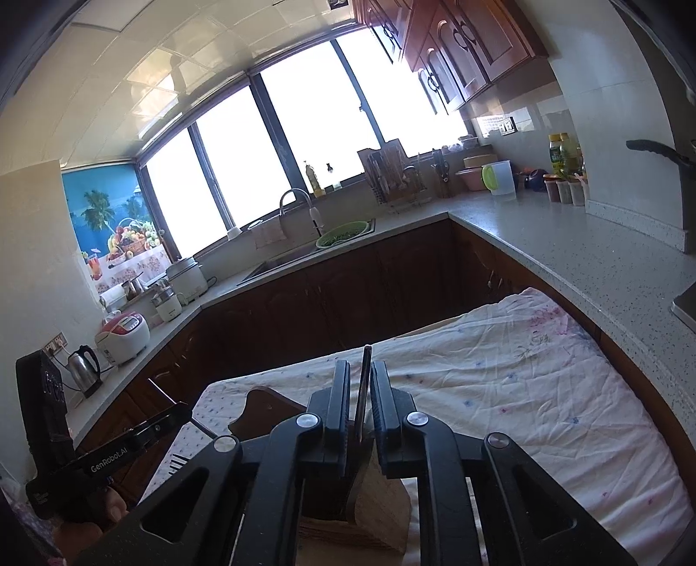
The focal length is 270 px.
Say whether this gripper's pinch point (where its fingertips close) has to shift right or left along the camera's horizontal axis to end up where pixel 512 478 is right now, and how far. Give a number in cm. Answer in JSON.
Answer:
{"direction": "right", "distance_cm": 4.0}

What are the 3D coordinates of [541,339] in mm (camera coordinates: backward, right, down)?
(-328, 283, 61)

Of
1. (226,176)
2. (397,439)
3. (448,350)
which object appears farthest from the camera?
(226,176)

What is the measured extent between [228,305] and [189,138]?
61.76 inches

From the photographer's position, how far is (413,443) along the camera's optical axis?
0.235 feet

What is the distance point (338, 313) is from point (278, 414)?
1.170 meters

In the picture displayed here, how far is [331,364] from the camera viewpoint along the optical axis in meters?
0.489

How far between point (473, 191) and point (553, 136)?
0.668 metres

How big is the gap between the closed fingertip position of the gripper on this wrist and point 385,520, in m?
0.126

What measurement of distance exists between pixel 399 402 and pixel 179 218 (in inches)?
99.80

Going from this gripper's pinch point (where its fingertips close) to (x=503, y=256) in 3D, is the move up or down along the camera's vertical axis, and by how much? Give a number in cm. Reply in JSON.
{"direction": "up", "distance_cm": 14.8}

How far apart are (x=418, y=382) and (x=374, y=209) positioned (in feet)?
4.657

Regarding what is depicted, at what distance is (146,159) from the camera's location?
1.660 meters

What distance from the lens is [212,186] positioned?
5.977 feet

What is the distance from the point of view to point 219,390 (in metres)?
0.552

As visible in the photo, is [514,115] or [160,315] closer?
[514,115]

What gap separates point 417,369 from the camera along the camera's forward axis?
0.392 m

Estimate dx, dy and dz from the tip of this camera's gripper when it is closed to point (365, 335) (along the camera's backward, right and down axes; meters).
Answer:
(-1.264, 0.061, 0.154)

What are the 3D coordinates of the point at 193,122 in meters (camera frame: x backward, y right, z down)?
(-1.575, -1.331, -1.464)

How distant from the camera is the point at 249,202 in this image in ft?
6.184

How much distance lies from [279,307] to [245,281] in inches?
10.75

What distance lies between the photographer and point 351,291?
1.293 metres

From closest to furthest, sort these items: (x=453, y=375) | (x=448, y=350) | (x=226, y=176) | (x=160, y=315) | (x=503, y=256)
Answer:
(x=453, y=375) < (x=448, y=350) < (x=503, y=256) < (x=160, y=315) < (x=226, y=176)

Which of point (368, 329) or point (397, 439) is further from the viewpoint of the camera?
point (368, 329)

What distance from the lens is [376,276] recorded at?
1251 mm

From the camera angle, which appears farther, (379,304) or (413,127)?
(413,127)

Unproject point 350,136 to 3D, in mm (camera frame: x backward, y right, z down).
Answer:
(-1620, -23, -1127)
